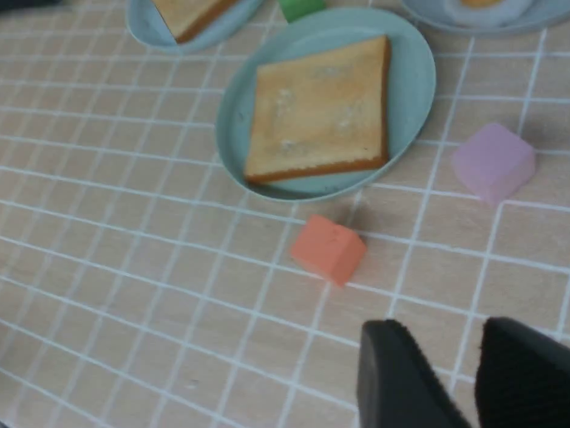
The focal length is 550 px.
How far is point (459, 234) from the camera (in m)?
0.376
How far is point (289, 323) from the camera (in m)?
0.408
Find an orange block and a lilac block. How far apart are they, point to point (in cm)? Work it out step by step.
Orange block: at (329, 248), depth ≈ 38.1 cm
Lilac block: at (492, 160), depth ≈ 35.2 cm
Difference in the image plane ≈ 11.3 cm
Depth difference = 38.1 − 35.2 = 2.9 cm
Total distance = √(difference in the image plane² + depth difference²) = √(11.3² + 2.9²) = 11.7 cm
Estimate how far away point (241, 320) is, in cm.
42.7
